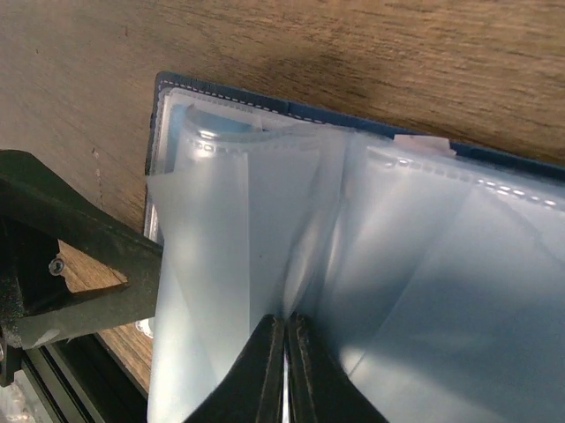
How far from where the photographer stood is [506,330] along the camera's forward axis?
0.065 meters

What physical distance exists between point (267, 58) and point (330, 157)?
0.125 feet

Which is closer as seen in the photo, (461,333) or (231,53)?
(461,333)

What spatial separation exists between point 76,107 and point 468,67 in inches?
6.66

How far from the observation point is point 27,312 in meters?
0.112

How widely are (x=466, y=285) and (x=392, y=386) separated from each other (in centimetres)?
2.9

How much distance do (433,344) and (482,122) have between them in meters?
0.047

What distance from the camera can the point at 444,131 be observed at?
7.2 cm

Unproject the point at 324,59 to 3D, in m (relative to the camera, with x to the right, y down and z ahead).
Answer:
(0.011, -0.038, 0.087)

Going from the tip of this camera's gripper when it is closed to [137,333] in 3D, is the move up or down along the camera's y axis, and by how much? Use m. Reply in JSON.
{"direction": "down", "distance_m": 0.021}

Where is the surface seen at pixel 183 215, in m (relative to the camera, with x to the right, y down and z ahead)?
(-0.030, 0.001, 0.105)

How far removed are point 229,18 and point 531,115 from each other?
0.084 meters

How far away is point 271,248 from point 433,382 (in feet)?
0.155

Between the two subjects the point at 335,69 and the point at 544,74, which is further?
the point at 335,69

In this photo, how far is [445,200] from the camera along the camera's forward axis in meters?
0.068

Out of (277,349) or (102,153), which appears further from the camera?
(102,153)

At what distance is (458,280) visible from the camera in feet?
0.224

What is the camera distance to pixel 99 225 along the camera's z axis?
0.092 m

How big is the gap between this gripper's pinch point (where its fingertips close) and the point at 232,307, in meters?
0.017

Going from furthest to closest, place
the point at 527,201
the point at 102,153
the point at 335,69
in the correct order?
the point at 102,153, the point at 335,69, the point at 527,201

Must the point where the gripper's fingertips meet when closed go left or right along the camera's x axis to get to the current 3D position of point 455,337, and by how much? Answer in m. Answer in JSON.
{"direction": "right", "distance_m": 0.034}

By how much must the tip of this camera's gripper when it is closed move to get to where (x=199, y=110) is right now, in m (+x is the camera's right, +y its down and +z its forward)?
(-0.026, -0.064, 0.006)

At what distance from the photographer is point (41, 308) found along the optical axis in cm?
11.3

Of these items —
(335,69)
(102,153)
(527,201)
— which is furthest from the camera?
(102,153)

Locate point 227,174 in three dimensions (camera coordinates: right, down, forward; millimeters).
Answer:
(-15, -10, 94)

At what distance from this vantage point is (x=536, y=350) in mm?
63

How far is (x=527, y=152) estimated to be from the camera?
0.211 feet
